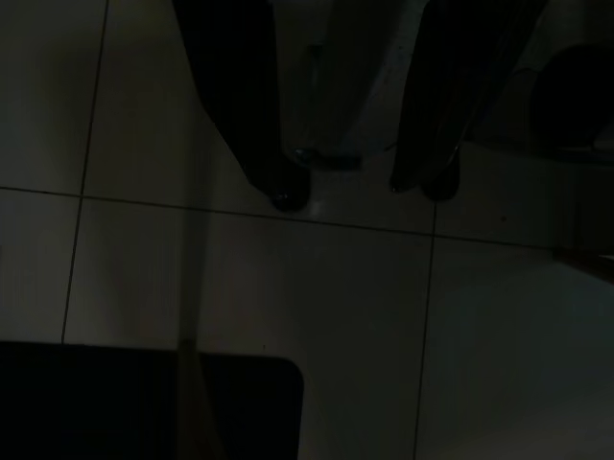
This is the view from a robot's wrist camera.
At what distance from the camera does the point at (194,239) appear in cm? 61.7
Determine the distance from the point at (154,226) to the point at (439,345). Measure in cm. 52.0
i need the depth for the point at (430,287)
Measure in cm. 66.0
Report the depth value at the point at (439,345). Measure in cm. 65.8
